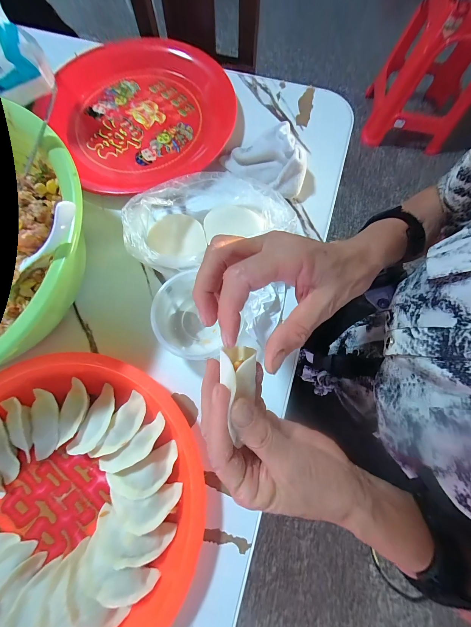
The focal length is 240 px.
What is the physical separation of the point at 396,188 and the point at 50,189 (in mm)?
1223

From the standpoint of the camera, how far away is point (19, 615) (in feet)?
0.71

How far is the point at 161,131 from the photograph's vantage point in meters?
0.38

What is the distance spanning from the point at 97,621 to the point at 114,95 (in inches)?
26.02

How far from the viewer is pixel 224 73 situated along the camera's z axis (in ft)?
1.25

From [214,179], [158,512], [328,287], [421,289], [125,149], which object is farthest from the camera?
[125,149]

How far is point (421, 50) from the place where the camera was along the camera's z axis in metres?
0.76

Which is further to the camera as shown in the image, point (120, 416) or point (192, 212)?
point (192, 212)

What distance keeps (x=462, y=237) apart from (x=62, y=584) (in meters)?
0.46

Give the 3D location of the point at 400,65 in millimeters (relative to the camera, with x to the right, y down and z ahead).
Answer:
(649, -979, 963)

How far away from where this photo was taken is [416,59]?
30.96 inches

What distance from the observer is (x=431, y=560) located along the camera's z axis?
0.615 ft

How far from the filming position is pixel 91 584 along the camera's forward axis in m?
0.22

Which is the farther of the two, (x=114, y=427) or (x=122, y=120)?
(x=122, y=120)

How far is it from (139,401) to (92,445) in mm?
60

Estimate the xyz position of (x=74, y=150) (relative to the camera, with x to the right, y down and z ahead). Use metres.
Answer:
(-0.243, -0.246, 0.368)

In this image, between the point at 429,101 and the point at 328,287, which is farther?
the point at 429,101

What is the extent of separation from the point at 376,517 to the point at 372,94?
147.0 centimetres

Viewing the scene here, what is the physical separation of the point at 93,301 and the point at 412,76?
4.018ft

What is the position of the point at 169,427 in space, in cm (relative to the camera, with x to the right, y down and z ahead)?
(-7.4, 12.7, 27.2)

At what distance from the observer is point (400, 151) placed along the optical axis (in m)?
1.06

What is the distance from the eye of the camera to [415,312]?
20.9cm

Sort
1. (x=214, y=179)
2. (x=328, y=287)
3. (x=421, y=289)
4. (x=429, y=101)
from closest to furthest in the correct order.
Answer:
1. (x=328, y=287)
2. (x=421, y=289)
3. (x=214, y=179)
4. (x=429, y=101)
